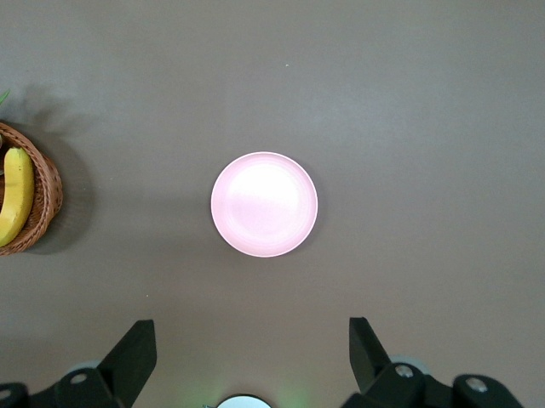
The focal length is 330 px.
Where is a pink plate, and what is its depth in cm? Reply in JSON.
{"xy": [265, 204], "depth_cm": 62.4}
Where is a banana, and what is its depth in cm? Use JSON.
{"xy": [15, 195], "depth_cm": 58.8}
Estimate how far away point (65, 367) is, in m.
0.704
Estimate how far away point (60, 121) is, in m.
0.623
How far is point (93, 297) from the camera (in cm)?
67.6
